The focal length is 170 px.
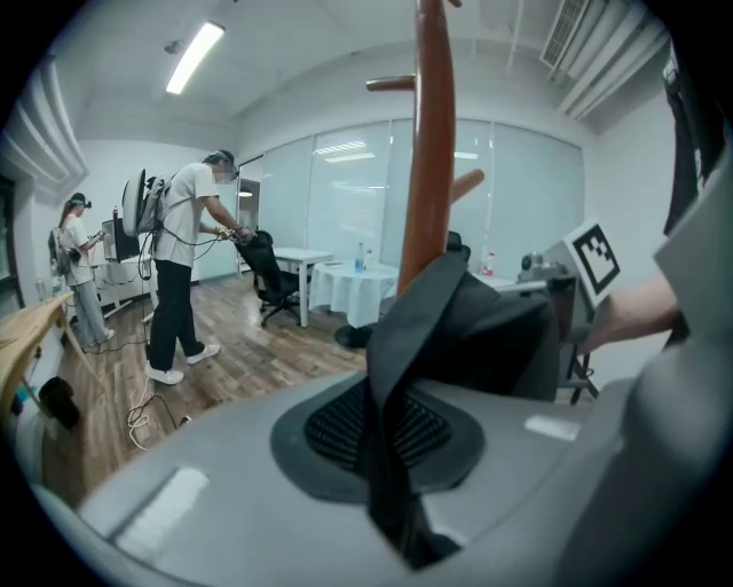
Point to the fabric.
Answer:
(395, 344)

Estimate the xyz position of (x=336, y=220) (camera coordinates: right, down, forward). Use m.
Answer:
(-0.407, -0.848, 2.096)

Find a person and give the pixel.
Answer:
[182, 268]

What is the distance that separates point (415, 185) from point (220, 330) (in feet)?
7.360

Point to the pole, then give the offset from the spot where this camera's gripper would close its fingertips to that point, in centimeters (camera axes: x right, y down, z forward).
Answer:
(432,148), offset (3.4, -14.5, -1.8)

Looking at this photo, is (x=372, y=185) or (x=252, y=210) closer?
(x=372, y=185)

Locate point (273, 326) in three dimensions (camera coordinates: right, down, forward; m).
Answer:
(-1.073, 0.439, 1.786)

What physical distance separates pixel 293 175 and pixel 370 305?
2297 mm

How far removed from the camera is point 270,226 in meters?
2.559

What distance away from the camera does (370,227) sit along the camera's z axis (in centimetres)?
195.6

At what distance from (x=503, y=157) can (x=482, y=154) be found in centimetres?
22.7

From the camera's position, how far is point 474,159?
1390 mm

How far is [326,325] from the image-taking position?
1.932 metres

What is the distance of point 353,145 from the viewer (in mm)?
1777

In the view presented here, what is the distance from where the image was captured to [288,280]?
186.0cm

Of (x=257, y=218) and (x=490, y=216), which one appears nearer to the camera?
(x=490, y=216)

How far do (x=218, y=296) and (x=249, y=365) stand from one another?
6.403 feet

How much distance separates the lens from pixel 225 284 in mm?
2850

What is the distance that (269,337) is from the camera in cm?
158.5

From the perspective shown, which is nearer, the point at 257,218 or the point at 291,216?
the point at 291,216
